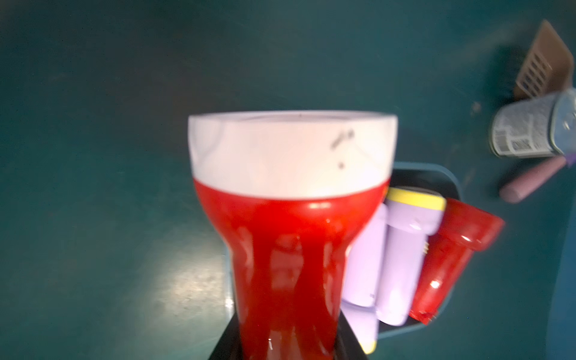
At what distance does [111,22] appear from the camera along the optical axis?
6.70 inches

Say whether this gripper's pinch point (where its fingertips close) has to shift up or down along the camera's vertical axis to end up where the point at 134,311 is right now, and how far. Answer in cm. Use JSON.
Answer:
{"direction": "down", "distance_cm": 6.4}

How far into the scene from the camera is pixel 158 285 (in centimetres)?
20.5

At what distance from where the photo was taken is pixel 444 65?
10.39 inches

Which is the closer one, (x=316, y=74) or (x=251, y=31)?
(x=251, y=31)

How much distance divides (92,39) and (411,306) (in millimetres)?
372

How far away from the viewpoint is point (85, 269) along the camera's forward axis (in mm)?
186

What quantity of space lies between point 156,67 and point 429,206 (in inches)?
10.57

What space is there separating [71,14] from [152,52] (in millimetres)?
60

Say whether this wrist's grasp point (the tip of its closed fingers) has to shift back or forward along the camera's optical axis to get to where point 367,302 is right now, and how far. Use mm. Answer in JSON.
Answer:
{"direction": "forward", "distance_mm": 85}

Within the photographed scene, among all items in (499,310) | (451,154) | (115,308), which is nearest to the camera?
(115,308)

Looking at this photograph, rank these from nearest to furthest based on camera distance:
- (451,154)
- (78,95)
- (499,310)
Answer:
(78,95), (451,154), (499,310)

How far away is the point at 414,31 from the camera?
246mm

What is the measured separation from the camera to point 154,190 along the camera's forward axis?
193 millimetres

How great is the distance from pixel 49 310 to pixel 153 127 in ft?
0.599

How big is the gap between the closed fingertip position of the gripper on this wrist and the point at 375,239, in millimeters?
115

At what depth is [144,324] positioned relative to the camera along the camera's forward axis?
206 mm

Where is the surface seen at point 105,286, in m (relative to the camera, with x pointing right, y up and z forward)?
(-0.172, -0.087, 0.193)

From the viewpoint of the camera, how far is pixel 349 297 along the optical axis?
0.178 meters

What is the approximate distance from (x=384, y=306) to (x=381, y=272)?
30 millimetres

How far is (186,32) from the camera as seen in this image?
0.606 feet

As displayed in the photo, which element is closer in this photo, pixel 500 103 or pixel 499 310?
pixel 500 103

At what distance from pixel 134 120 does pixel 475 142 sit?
0.431 meters

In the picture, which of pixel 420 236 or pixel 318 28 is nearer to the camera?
pixel 420 236

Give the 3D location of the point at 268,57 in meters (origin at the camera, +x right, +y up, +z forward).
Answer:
(-0.016, 0.127, 0.206)

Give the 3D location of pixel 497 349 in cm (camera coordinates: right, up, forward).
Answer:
(39.7, -27.5, 37.1)

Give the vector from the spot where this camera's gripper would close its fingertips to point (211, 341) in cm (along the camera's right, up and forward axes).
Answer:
(-8.2, -11.0, 13.1)
